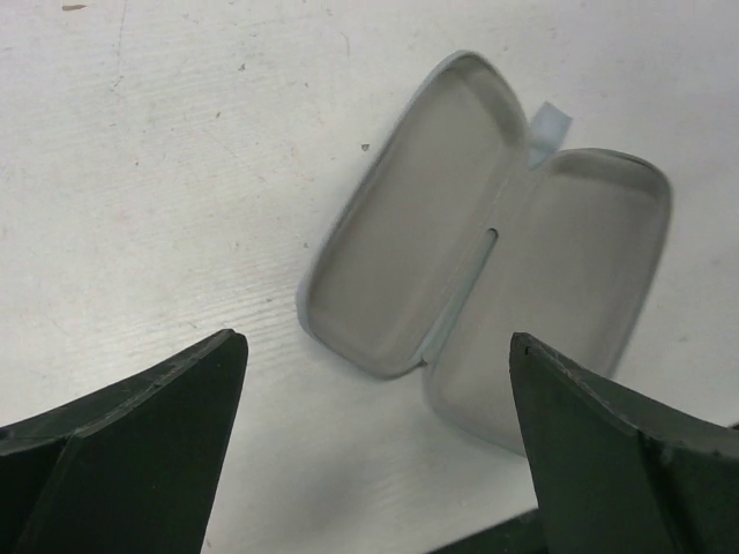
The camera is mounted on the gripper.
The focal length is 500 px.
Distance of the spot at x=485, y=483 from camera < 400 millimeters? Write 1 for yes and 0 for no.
1
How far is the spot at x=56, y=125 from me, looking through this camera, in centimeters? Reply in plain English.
In this image, the depth of the spot at x=56, y=125 is roughly 27.8 centimeters.
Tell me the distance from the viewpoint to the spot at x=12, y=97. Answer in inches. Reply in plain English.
The spot at x=12, y=97 appears at a camera distance of 11.0 inches.
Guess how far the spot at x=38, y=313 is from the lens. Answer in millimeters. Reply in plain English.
The z-distance from the camera to the spot at x=38, y=313 is 256 millimeters.
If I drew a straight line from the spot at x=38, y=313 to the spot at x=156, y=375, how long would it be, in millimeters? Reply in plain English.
distance from the spot at x=38, y=313 to the spot at x=156, y=375 is roughly 192 millimeters
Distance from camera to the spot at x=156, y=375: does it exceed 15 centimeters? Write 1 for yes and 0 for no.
0
